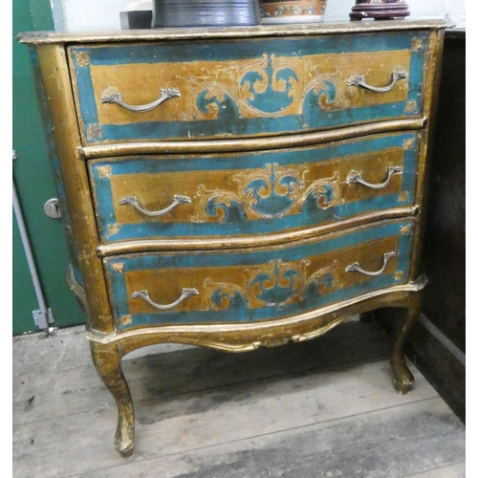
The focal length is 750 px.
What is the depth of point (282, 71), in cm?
127.3
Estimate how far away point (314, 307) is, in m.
1.472
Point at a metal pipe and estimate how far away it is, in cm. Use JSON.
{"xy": [29, 252], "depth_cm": 184.9}
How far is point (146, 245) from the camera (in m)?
1.352
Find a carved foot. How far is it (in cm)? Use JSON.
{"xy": [119, 393], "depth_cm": 149.2}
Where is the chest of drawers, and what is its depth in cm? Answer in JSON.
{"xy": [238, 182], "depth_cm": 132.6}
